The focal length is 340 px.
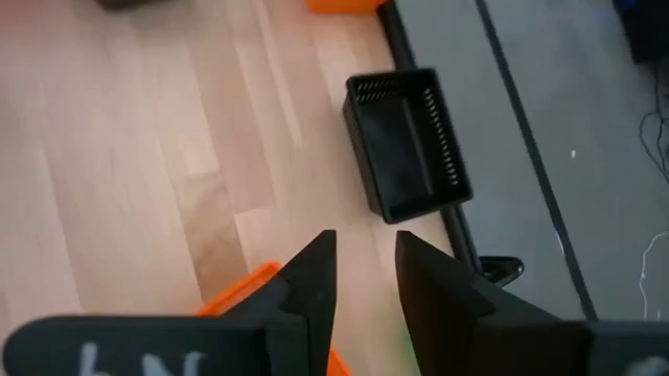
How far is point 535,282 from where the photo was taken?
146.1 cm

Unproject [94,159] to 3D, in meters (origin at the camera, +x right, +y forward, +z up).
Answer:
(-0.218, 0.304, 0.026)

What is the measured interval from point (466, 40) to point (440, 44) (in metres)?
0.155

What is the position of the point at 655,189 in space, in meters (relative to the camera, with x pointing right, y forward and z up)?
(1.764, 1.834, -0.008)

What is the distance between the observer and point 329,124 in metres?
0.382

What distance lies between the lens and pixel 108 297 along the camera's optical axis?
29.1 centimetres

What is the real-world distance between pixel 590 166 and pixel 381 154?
180.1cm

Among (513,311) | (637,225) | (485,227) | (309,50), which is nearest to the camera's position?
(513,311)

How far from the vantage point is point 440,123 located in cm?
38.9

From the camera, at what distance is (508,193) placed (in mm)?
1487

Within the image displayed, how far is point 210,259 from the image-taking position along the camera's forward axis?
32.3 centimetres

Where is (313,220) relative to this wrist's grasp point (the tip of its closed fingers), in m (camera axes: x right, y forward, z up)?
(-0.033, 0.251, -0.016)

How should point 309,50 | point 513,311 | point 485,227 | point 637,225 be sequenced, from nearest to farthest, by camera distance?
point 513,311, point 309,50, point 485,227, point 637,225

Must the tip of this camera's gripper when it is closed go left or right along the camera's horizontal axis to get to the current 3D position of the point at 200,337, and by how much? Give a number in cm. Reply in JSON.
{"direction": "left", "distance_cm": 2.4}

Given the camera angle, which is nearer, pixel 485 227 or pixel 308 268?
pixel 308 268

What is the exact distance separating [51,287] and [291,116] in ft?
0.869

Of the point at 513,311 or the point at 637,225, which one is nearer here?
the point at 513,311

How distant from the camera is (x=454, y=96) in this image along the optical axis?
145.5cm

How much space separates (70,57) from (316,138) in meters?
0.242

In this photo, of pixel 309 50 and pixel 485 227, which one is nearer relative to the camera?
pixel 309 50

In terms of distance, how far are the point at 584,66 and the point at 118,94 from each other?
7.210 feet

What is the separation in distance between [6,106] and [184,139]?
0.144 meters

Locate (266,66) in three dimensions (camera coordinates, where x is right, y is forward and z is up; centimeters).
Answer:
(-7.5, 36.8, 13.3)

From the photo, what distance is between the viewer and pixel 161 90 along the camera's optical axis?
1.083 ft

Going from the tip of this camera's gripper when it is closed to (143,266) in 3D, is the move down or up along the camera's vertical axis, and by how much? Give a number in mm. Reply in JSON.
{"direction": "down", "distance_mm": 53}

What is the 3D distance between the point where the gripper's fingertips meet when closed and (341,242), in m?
0.261

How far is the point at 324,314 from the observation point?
2.98 inches
